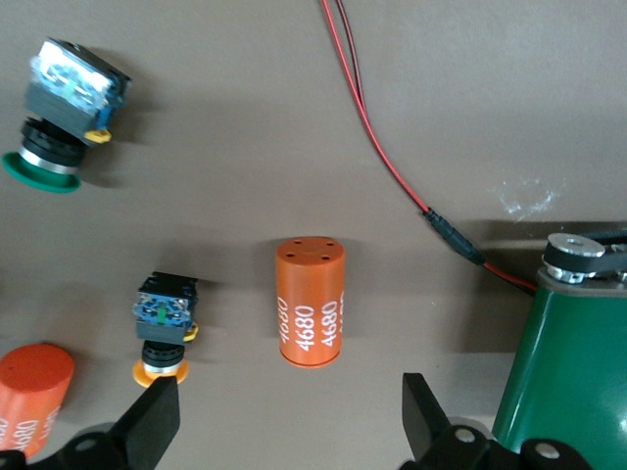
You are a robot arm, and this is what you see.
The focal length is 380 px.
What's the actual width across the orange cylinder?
4.3 centimeters
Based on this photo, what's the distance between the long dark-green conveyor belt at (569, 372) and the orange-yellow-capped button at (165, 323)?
26.5 centimeters
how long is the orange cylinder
8.8 centimeters
